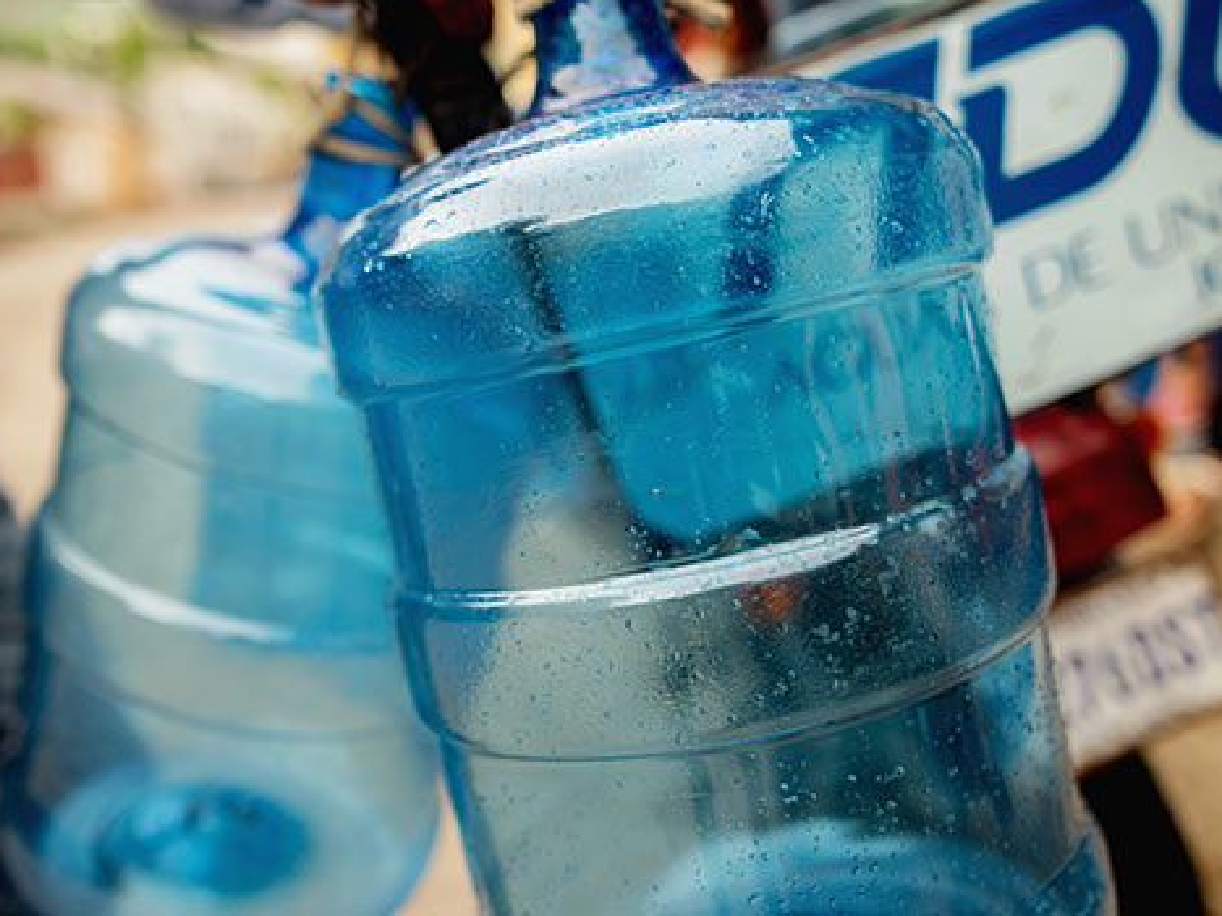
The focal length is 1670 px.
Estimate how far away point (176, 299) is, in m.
0.820
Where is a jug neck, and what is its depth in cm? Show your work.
Position in the image: (351, 163)
Edges: (304, 255), (388, 87)
Size in the image = √((388 − 304)² + (255 − 87)²) = 188 px
Actual size ≈ 8.9 cm
Depth = focal length × actual size / size in the image = 1670 × 8.9 / 188 = 79.1 cm
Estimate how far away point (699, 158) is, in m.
0.618
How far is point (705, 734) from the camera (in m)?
0.613
